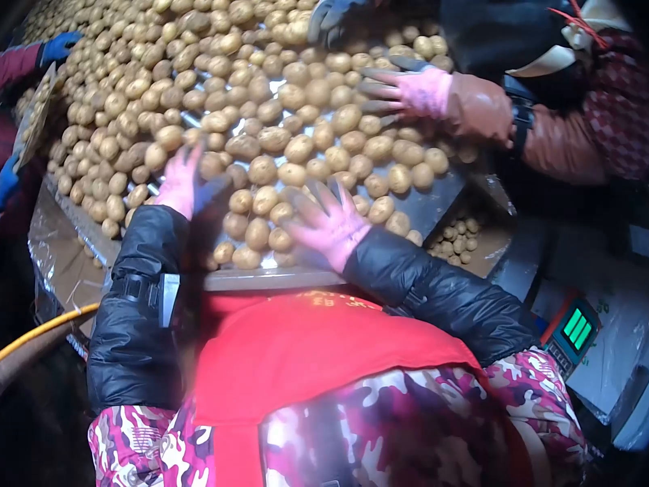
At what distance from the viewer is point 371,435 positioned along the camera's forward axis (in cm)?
10.4

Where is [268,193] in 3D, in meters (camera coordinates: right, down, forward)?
(-0.094, -0.083, 0.405)

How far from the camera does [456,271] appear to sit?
0.30m

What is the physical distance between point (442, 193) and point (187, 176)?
47.5 centimetres

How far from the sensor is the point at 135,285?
237 mm

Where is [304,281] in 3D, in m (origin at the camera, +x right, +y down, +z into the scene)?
(-0.034, 0.065, 0.425)

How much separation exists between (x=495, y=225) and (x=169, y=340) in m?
0.94

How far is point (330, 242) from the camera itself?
36.8 centimetres

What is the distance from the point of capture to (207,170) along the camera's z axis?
0.35 m

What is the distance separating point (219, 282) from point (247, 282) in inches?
2.07

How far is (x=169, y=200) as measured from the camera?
0.32 metres

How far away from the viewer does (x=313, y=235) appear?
377 millimetres

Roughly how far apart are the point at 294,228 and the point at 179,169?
218 millimetres

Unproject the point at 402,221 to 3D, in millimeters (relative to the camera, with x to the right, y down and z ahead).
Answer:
(143, -41, 444)

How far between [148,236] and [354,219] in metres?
0.29

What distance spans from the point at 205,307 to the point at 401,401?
438mm

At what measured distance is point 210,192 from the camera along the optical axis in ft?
1.14

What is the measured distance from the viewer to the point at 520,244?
0.81 meters
